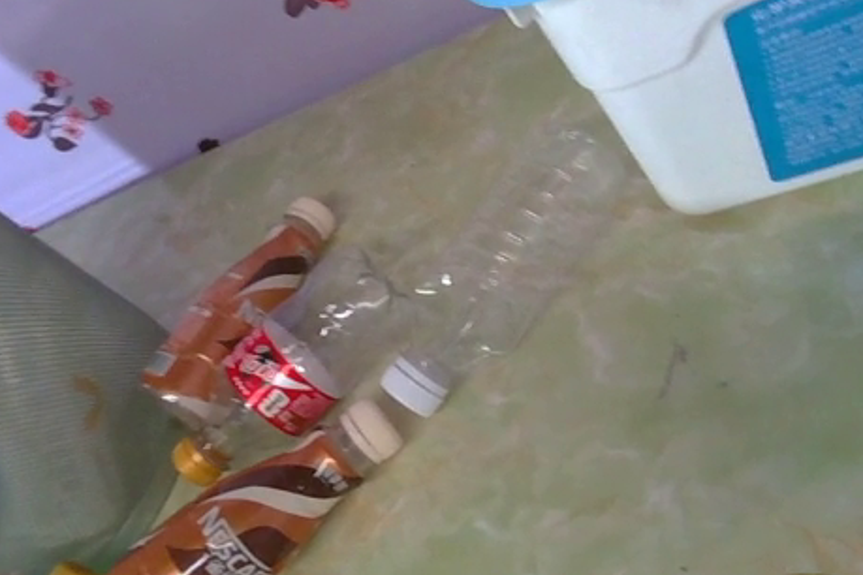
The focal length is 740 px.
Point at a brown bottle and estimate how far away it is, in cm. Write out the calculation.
Pixel: (228, 540)
Edges: (221, 483), (284, 562)
Apparent size = √((284 − 221)² + (562 − 483)²) = 101 px
Actual size ≈ 5.0 cm
Depth = focal length × actual size ÷ apparent size = 740 × 5.0 ÷ 101 = 36.6 cm
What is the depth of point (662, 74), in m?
0.265
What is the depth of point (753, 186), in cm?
32.0
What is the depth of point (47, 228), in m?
0.799
